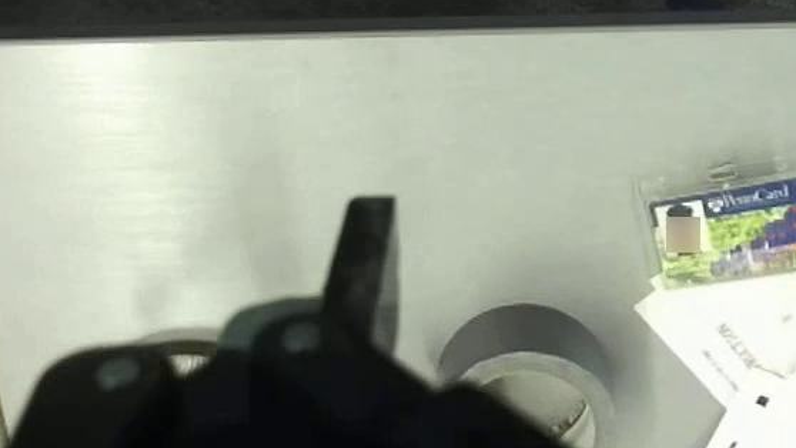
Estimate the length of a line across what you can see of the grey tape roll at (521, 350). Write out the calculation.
True size ≈ 9.1 cm
Edges: (463, 326), (612, 404)
Apparent size = √((612 - 463)² + (404 - 326)²) = 168 px
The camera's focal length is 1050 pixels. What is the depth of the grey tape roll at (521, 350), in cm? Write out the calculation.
Depth = focal length × true size / apparent size = 1050 × 9.1 / 168 = 56.9 cm
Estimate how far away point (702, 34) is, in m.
0.543
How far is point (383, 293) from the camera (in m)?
0.131
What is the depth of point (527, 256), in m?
0.589
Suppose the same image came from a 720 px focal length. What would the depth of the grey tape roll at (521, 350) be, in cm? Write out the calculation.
Depth = focal length × true size / apparent size = 720 × 9.1 / 168 = 39.0 cm
